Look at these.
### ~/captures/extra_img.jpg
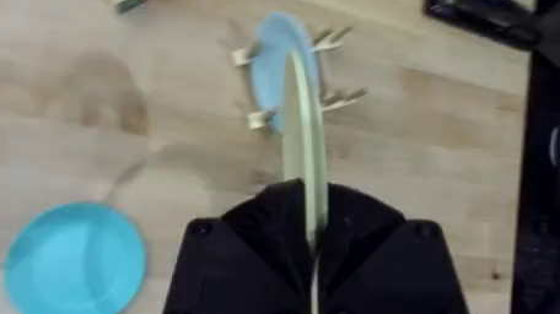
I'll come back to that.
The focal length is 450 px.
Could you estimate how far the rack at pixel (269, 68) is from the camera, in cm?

The rack at pixel (269, 68) has a depth from the camera of 45.5 cm.

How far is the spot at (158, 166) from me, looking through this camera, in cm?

As far as I can tell, the spot at (158, 166) is 45.5 cm from the camera.

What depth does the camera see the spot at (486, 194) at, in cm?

From the lens, the spot at (486, 194) is about 58.5 cm away.

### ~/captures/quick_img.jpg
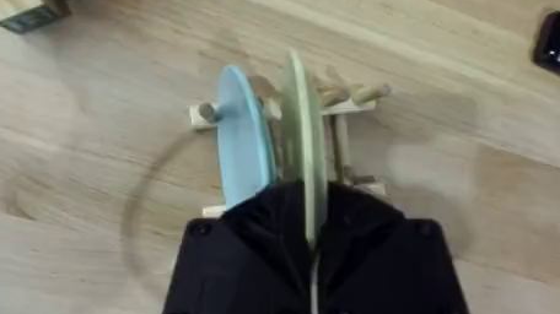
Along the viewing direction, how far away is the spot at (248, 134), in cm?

Measured from the camera, the spot at (248, 134) is 24.0 cm away.

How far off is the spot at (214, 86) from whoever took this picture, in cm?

The spot at (214, 86) appears at a camera distance of 31.2 cm.

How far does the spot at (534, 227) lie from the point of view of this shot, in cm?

Relative to the camera, the spot at (534, 227) sits at a depth of 34.3 cm.

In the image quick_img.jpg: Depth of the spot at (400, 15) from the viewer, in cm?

As far as I can tell, the spot at (400, 15) is 32.7 cm from the camera.

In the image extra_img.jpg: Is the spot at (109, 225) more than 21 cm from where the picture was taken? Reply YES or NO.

YES

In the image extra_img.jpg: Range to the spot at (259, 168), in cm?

The camera sees the spot at (259, 168) at a depth of 48.8 cm.

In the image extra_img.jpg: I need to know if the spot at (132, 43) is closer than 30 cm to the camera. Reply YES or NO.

NO

